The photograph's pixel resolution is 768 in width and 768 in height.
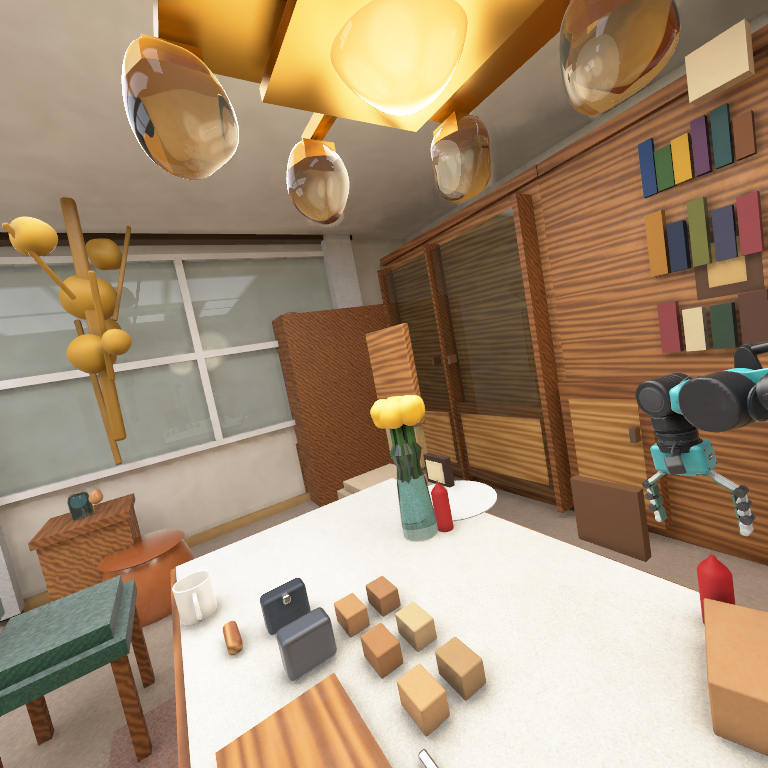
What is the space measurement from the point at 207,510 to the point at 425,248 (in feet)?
9.862

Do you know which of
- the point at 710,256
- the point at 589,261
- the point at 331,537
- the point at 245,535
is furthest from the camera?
the point at 245,535

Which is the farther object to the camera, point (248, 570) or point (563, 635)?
point (248, 570)

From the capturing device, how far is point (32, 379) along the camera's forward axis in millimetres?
2628

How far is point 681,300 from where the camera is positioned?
182.6cm

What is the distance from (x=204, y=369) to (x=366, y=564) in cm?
269.0

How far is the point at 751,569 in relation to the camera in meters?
1.755

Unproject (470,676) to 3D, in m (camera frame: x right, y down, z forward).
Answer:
(0.153, 0.519, 0.644)

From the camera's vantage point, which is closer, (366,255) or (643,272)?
(643,272)

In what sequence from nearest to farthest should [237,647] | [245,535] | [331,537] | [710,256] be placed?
[237,647]
[331,537]
[710,256]
[245,535]

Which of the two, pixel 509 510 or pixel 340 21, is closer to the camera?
pixel 340 21

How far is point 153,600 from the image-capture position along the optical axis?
2.180 m

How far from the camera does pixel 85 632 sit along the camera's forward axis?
1.320m

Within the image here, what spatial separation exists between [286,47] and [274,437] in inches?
128.06

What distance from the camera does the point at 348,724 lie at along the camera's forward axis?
613 millimetres

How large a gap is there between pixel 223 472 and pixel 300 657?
114.81 inches

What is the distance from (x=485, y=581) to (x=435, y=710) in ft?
1.246

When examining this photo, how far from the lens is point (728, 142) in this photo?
5.105 feet

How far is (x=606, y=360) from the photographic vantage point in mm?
2189

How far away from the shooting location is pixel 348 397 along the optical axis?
11.877 ft

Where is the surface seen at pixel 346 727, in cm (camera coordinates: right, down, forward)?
(-6.3, 57.5, 60.8)

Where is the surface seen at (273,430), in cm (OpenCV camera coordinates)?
(-106.7, 44.9, 350.6)

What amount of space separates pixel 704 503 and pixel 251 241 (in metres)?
3.853
